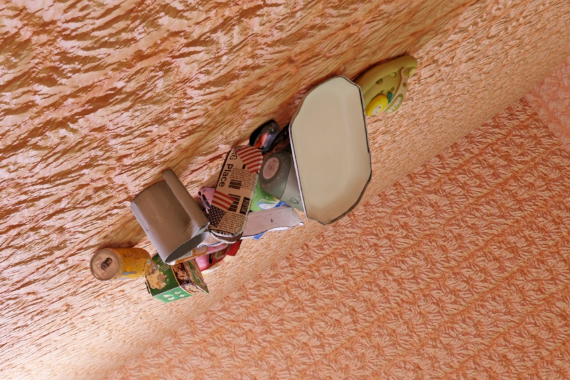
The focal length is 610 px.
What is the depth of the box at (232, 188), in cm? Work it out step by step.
Edge pixels: (248, 145), (220, 240)
True size ≈ 15.5 cm
Apparent size = sqrt((248 - 220)^2 + (240 - 145)^2) = 99 px
Depth = focal length * true size / apparent size = 610 * 15.5 / 99 = 95.5 cm
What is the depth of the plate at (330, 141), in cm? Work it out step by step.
Edge pixels: (321, 83), (340, 218)
True size ≈ 23.2 cm
Apparent size = sqrt((340 - 321)^2 + (218 - 83)^2) = 136 px
Depth = focal length * true size / apparent size = 610 * 23.2 / 136 = 104.1 cm
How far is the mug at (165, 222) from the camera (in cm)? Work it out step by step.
Edge pixels: (146, 187), (192, 249)
True size ≈ 11.6 cm
Apparent size = sqrt((192 - 146)^2 + (249 - 187)^2) = 77 px
Depth = focal length * true size / apparent size = 610 * 11.6 / 77 = 91.9 cm
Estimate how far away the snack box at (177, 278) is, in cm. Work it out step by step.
Edge pixels: (146, 286), (207, 286)
True size ≈ 13.5 cm
Apparent size = 207 - 146 = 61 px
Depth = focal length * true size / apparent size = 610 * 13.5 / 61 = 135.0 cm
